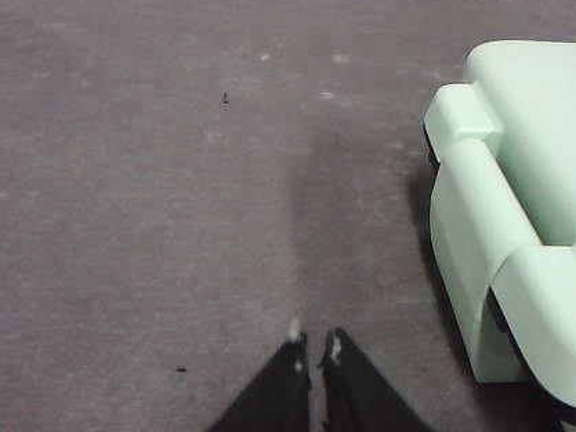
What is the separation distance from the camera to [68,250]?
31.3 cm

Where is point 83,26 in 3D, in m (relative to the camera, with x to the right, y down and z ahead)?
(-0.175, -0.163, 0.546)

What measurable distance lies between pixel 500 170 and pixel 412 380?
94mm

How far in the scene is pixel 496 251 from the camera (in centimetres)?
22.1

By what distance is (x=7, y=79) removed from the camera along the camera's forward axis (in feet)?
1.509

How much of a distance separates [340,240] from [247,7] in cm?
36.6

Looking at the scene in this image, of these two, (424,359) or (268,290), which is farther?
(268,290)

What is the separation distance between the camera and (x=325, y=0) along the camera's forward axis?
0.639 metres

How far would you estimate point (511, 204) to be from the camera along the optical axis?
0.235m

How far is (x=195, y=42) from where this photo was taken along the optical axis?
1.747ft

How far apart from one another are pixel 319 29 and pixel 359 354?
505 mm

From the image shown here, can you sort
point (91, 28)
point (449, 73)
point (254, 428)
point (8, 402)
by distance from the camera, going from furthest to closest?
point (91, 28) → point (449, 73) → point (8, 402) → point (254, 428)

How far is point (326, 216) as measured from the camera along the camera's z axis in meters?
0.342

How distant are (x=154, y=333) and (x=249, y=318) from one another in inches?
1.61

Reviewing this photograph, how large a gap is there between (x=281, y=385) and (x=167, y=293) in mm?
202

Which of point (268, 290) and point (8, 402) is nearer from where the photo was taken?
point (8, 402)

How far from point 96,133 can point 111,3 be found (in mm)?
250

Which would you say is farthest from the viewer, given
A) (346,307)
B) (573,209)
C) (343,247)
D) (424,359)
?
(343,247)

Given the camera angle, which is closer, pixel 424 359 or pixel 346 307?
pixel 424 359

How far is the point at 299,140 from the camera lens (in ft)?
1.334

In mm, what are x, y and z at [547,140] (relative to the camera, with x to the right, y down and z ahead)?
(105, -31, 250)

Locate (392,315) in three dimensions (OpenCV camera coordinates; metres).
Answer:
(0.048, 0.045, 0.283)

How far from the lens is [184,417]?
0.782 feet
